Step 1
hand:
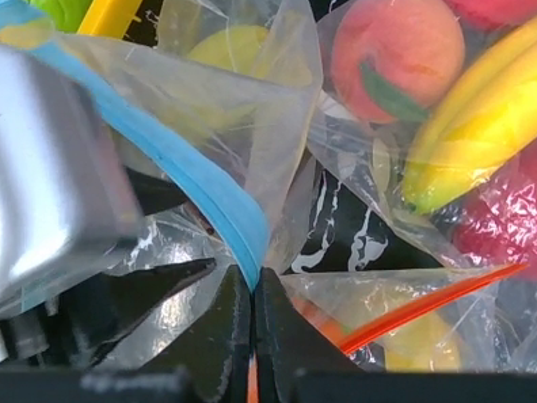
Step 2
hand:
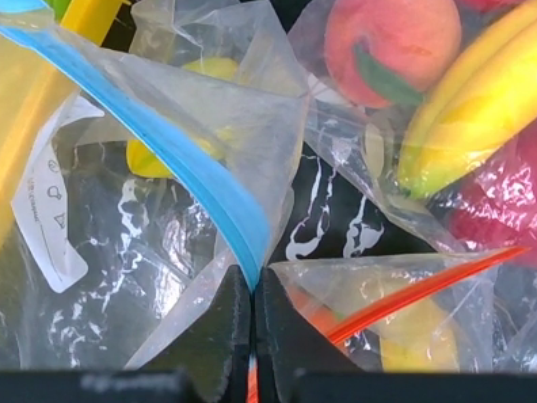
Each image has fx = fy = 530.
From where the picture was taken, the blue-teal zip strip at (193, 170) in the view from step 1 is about 13.6 cm away.
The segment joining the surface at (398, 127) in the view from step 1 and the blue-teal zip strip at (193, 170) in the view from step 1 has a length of 18.8 cm.
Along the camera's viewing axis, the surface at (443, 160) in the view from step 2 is 25.8 cm out.
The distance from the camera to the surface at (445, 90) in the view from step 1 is 28.5 cm.
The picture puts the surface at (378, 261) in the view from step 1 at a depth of 37.0 cm.
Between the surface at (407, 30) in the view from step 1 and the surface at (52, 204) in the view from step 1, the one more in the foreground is the surface at (52, 204) in the view from step 1.
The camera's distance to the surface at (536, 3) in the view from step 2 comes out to 25.9 cm.
